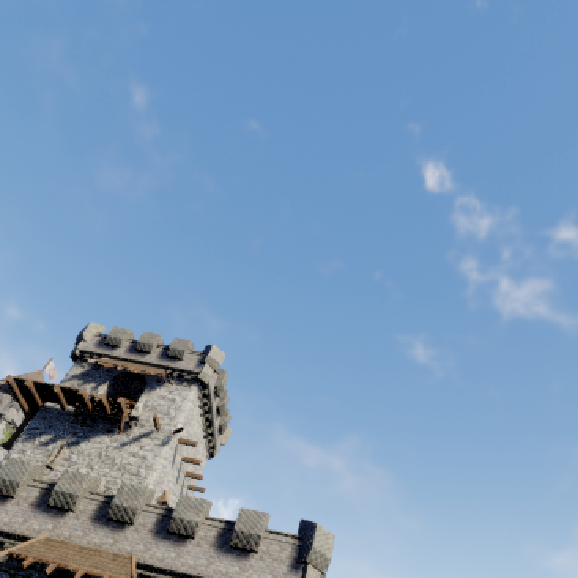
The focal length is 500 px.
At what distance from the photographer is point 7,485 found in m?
23.8

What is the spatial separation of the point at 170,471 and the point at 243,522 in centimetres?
1308

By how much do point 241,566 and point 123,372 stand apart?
20523 millimetres

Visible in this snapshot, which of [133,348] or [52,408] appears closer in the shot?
[52,408]

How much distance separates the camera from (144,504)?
77.2 ft

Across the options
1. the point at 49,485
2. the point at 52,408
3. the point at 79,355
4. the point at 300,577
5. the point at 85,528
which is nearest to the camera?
the point at 300,577

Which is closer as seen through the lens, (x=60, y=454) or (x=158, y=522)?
(x=158, y=522)

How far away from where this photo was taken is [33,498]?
23.8 metres

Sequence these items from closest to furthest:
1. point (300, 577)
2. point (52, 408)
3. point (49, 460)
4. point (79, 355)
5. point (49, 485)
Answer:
point (300, 577) < point (49, 485) < point (49, 460) < point (52, 408) < point (79, 355)

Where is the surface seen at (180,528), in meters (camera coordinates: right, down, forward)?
(-5.06, 11.32, 22.35)

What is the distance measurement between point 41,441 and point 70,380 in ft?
17.8

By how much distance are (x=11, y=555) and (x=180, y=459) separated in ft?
48.7

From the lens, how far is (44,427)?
3390 cm

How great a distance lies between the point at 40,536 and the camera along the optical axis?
2211cm

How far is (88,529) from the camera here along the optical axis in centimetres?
2256

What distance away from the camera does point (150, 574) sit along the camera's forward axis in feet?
69.2

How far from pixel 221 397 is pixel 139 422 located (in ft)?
28.9

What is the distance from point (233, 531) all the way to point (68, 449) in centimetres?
1583

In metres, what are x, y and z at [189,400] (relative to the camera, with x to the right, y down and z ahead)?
(-7.22, 8.54, 36.22)

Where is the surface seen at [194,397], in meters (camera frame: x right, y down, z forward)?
(-6.99, 8.45, 36.82)

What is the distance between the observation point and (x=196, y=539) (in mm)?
22293

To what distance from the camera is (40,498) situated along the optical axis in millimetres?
23779

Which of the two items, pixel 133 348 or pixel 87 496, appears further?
pixel 133 348
